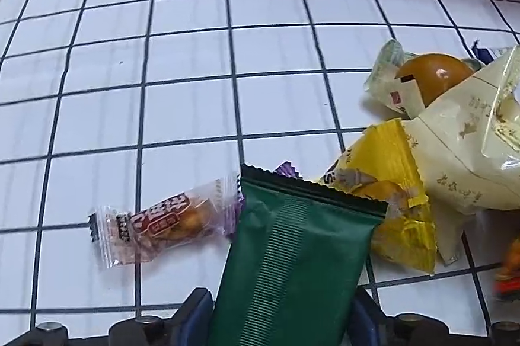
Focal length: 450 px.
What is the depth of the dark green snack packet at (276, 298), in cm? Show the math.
Real size ≈ 4.3 cm
Edges: (220, 283), (347, 319)
Size in the image = sqrt((347 - 220)^2 + (319 - 283)^2) = 132 px
Distance = focal length * real size / size in the image = 450 * 4.3 / 132 = 14.7 cm
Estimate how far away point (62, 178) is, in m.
0.194
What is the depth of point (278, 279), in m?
0.143
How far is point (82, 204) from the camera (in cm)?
18.8
